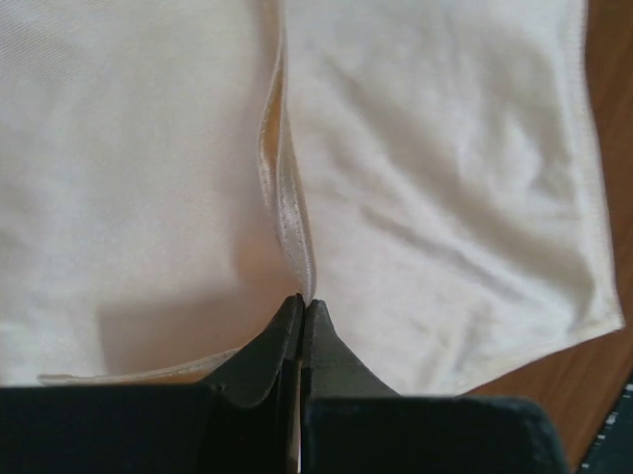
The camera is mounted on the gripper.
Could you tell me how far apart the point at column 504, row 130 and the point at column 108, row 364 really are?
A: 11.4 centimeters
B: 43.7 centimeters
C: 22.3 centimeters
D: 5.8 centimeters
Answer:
C
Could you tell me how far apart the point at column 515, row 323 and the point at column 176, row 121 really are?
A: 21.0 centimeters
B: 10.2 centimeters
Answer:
A
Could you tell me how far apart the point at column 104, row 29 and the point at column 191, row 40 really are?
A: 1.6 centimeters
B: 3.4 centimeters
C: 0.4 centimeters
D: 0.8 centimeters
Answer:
B
